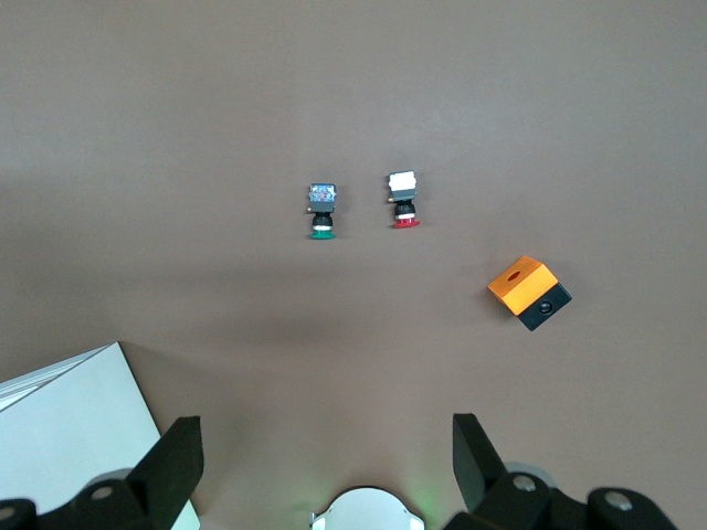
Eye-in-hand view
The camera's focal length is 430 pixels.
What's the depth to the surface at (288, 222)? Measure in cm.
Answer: approx. 63.8 cm
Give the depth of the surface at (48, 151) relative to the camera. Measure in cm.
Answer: approx. 63.1 cm
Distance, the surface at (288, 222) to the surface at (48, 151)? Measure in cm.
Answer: approx. 37.4 cm
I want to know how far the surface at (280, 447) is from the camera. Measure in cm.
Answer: approx. 70.9 cm
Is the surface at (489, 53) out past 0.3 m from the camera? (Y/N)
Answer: Y
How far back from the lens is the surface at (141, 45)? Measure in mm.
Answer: approx. 599 mm
